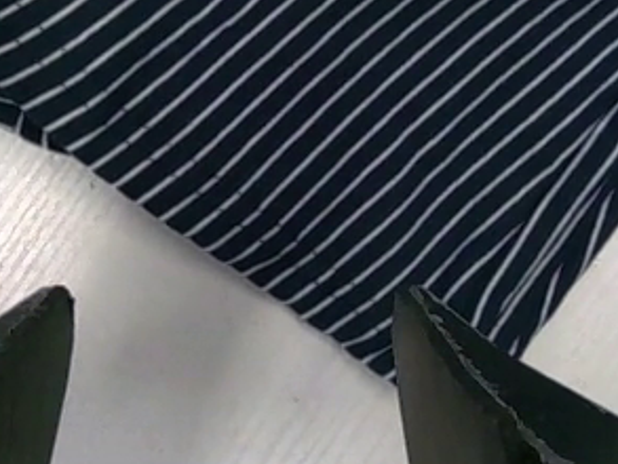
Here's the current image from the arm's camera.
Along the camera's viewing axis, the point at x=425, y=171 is 20.8 cm out.
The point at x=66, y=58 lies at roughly 18.8 cm from the camera.
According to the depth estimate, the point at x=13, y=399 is 11.2 cm from the camera.
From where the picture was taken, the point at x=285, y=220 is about 20.5 cm away.
